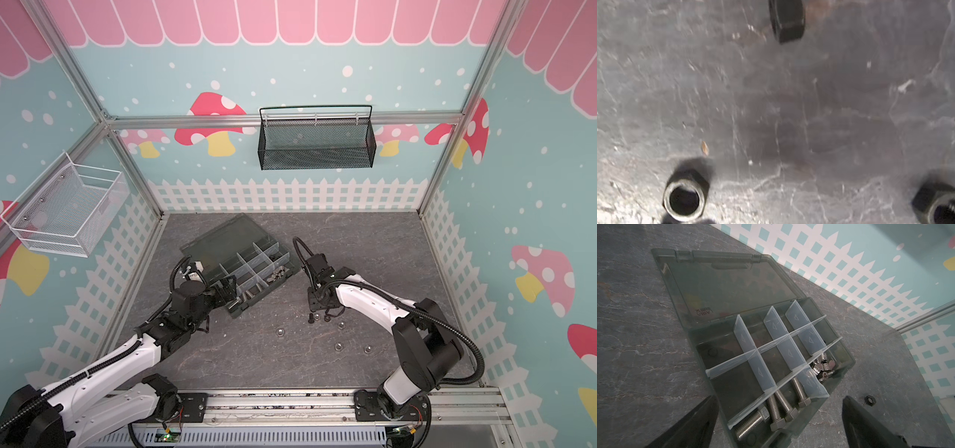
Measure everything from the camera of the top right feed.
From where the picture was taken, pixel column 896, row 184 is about 160 mm away.
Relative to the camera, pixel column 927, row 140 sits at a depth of 159 mm.
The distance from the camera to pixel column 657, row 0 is 136 mm.
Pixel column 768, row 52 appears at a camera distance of 145 mm.
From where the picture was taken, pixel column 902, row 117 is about 156 mm away.
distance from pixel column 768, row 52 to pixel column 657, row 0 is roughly 58 mm
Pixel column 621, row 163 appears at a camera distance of 144 mm.
